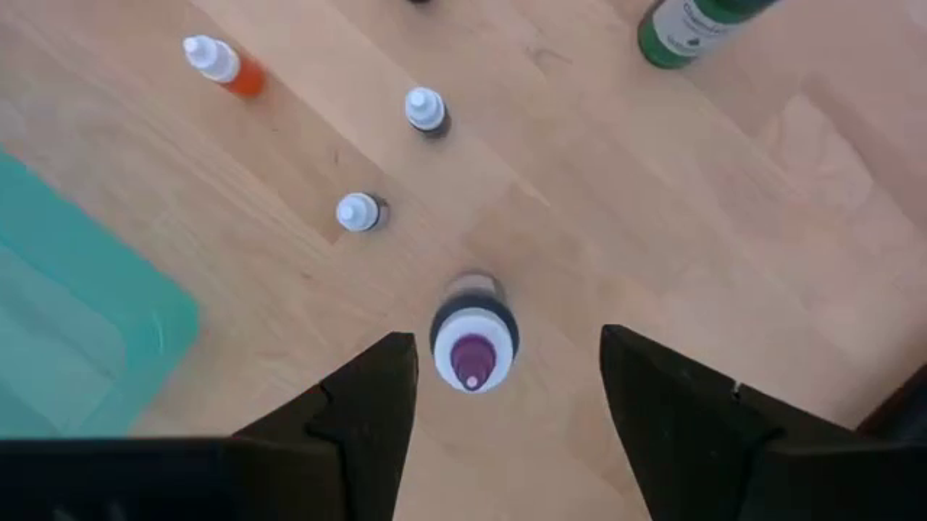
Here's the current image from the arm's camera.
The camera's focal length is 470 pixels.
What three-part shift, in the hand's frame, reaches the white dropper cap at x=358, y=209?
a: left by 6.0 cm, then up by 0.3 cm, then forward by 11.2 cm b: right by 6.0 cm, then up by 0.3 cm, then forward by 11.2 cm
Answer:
a: left by 6.0 cm, then up by 0.3 cm, then forward by 11.2 cm
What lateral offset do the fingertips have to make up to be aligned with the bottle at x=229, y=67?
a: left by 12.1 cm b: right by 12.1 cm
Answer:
a: left by 12.1 cm
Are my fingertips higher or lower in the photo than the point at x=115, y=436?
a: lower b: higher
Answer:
b: higher
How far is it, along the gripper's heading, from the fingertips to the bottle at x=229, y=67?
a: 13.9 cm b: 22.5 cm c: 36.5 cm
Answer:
a: 13.9 cm
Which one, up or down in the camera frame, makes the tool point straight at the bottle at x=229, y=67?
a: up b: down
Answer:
a: up
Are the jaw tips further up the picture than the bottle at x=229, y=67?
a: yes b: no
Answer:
b: no
